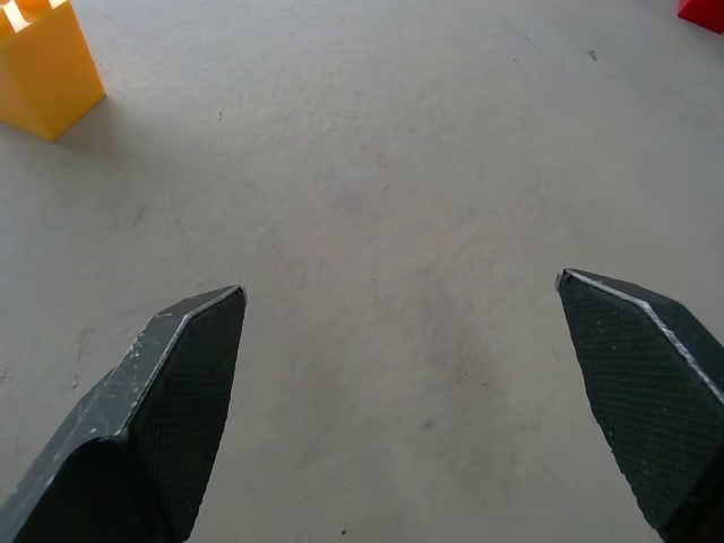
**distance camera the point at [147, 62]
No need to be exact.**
~175 millimeters

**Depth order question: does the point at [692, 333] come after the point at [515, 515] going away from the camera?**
no

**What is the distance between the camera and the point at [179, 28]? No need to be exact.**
~189 millimeters

